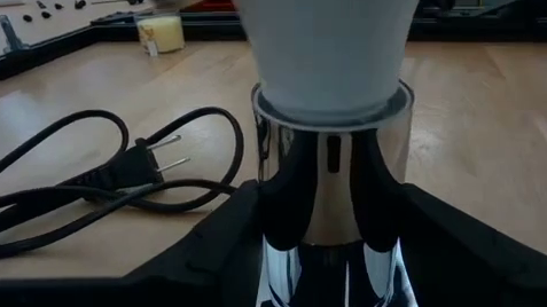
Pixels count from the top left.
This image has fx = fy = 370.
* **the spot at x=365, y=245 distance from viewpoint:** 96 mm
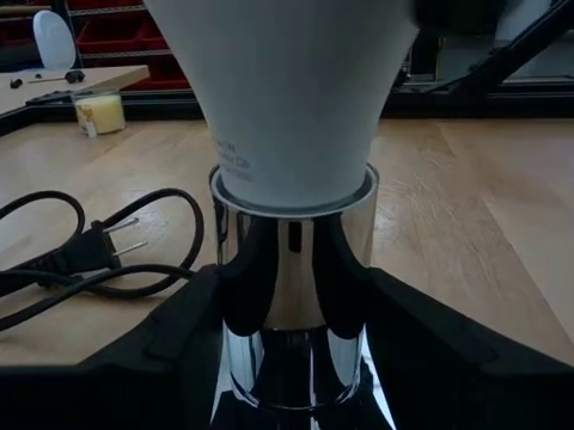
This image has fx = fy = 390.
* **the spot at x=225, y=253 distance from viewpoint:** 91 mm
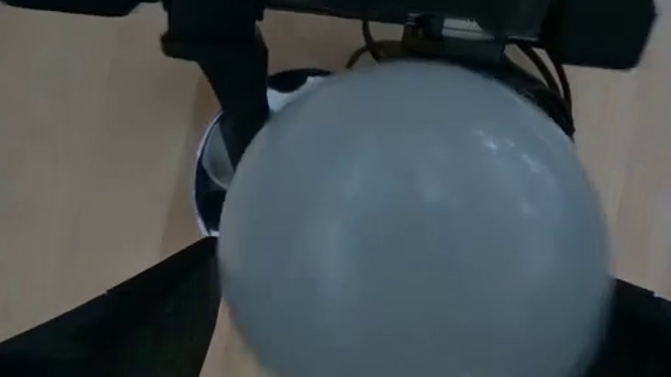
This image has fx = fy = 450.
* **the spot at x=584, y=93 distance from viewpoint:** 270 mm
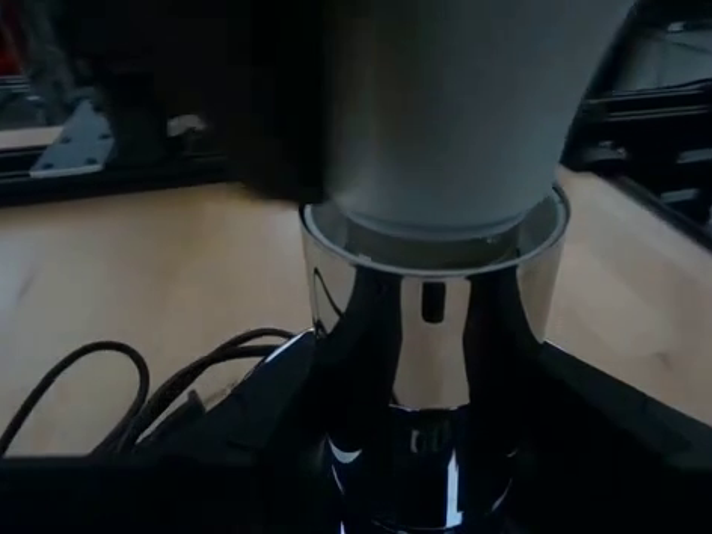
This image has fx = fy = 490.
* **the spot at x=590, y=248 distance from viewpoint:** 308 mm
